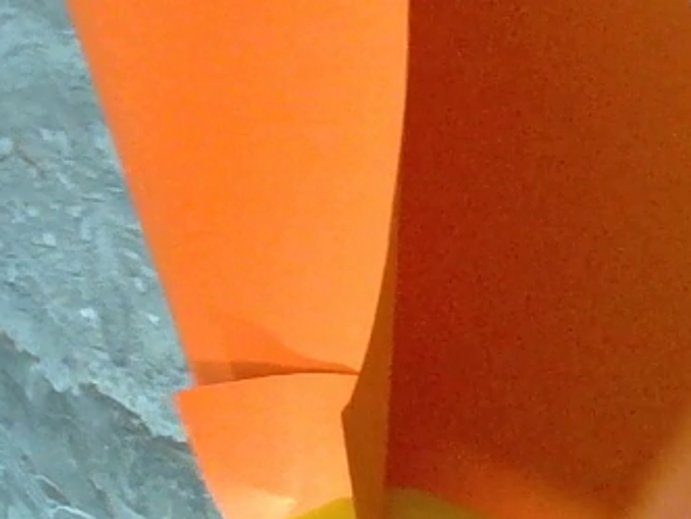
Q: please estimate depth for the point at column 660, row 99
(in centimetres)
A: 7.8 cm
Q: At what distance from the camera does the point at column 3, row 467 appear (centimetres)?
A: 22.0 cm
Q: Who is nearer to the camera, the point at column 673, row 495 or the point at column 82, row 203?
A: the point at column 673, row 495
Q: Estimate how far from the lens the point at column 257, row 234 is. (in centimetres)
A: 12.2 cm
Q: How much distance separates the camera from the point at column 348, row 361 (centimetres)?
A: 11.6 cm
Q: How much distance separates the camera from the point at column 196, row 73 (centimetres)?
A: 12.2 cm
